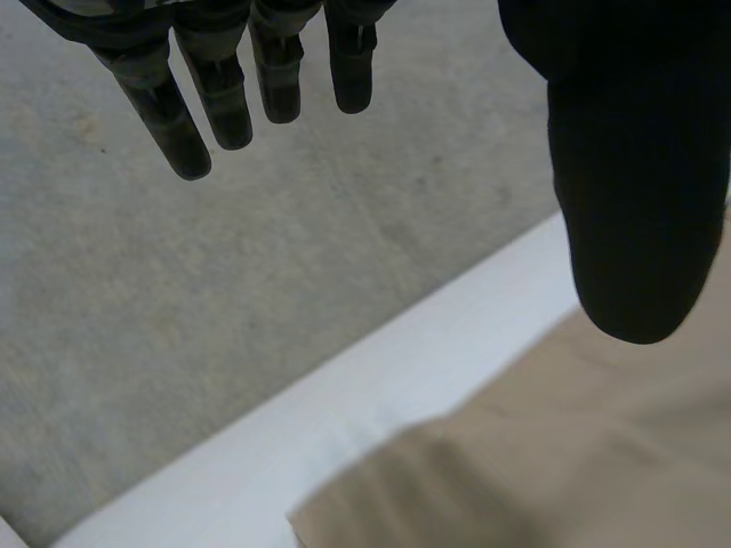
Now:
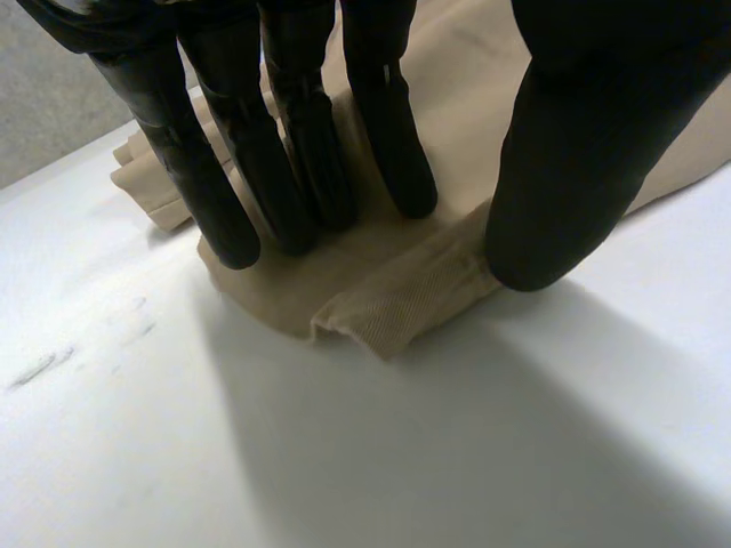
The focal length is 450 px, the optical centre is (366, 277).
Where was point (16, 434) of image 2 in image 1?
out of view
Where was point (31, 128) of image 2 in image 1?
[179, 415]
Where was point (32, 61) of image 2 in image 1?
[189, 352]
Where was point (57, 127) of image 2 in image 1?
[203, 411]
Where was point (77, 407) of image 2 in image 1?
out of view
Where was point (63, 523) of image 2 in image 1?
out of view
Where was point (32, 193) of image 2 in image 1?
[174, 531]
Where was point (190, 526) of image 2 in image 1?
out of view
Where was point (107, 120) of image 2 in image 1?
[251, 398]
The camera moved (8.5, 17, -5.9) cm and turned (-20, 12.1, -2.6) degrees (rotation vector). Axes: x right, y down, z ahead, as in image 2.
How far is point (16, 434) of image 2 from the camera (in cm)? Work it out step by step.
Match in image 1: out of view, so can't triangulate
Depth ≈ 15.3 cm
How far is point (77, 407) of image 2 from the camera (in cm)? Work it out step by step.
Match in image 1: out of view, so can't triangulate
Depth ≈ 15.3 cm
